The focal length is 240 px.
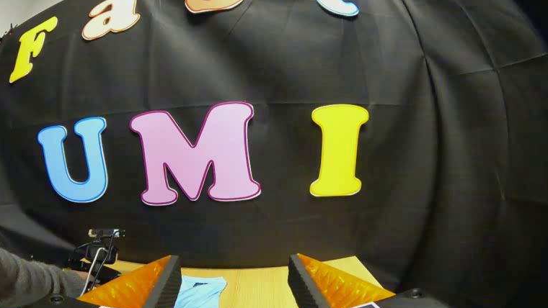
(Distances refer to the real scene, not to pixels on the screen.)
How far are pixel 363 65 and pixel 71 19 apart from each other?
1.081 metres

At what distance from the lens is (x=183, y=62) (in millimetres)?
580

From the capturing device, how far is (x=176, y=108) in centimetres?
59.4

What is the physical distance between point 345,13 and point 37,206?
55.52 inches

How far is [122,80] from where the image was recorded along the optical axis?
1.822 ft

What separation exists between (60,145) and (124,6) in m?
0.607

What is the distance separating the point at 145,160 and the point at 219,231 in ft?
1.099

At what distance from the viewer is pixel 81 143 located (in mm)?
548

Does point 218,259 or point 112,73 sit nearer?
point 112,73

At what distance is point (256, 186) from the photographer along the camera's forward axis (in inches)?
25.58

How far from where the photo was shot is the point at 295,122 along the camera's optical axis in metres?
0.637

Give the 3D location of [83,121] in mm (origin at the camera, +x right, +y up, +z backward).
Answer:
(-590, 122, -536)

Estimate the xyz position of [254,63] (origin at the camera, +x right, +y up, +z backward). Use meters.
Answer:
(-0.047, 0.289, -0.605)

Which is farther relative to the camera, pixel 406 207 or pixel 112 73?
pixel 406 207

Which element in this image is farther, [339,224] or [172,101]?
[339,224]

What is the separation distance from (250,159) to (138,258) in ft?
2.015

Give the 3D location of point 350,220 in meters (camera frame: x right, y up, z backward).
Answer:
(0.257, -0.243, -0.704)

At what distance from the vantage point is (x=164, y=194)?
61.8 cm

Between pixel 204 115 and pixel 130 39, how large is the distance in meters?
0.393

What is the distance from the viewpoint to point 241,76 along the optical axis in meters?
0.609

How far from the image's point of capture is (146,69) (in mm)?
566
